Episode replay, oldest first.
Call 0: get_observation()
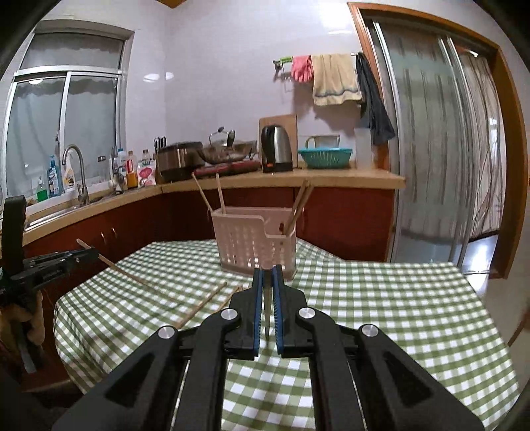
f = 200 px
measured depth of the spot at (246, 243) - 43cm
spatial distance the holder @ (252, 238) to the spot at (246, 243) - 2cm
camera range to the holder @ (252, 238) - 42cm
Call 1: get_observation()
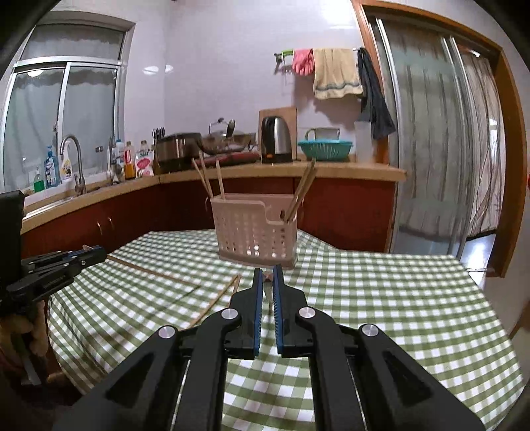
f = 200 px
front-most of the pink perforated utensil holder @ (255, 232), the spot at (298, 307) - the spot at (298, 307)
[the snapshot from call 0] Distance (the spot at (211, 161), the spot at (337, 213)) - 74cm
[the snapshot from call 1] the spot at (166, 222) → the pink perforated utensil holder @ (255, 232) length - 84cm
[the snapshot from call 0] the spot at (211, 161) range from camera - 106cm
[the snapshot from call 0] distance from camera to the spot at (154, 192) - 95cm
